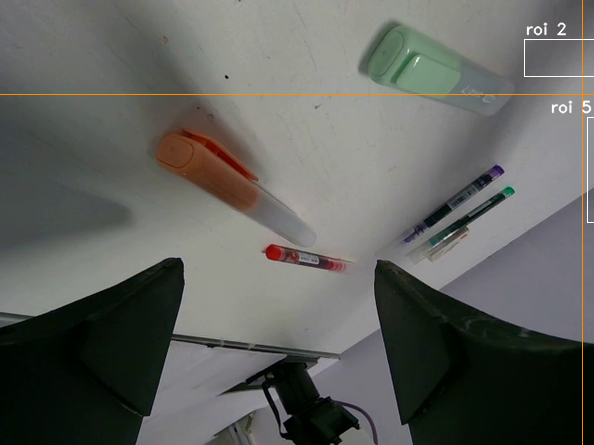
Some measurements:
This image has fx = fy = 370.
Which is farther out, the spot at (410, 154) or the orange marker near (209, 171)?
the spot at (410, 154)
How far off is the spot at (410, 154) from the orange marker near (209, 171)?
approx. 0.155 metres
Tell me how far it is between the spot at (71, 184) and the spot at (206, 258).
approx. 0.096 metres
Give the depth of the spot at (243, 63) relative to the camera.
approx. 0.126 metres
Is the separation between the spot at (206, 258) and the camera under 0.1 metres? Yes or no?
no
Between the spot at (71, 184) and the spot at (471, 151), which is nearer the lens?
the spot at (71, 184)
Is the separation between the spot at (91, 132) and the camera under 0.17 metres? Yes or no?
yes
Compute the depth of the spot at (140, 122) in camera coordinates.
approx. 0.125 metres
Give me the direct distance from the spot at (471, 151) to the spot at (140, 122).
approx. 0.253 metres
